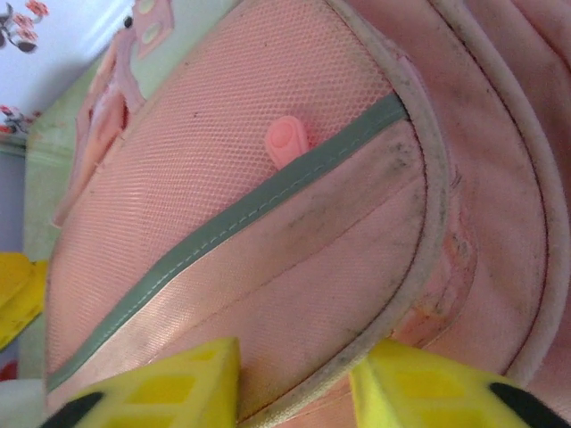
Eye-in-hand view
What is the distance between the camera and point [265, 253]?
approx. 103 mm

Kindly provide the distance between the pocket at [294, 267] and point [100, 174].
approx. 144 mm

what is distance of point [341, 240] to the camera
approx. 94 mm

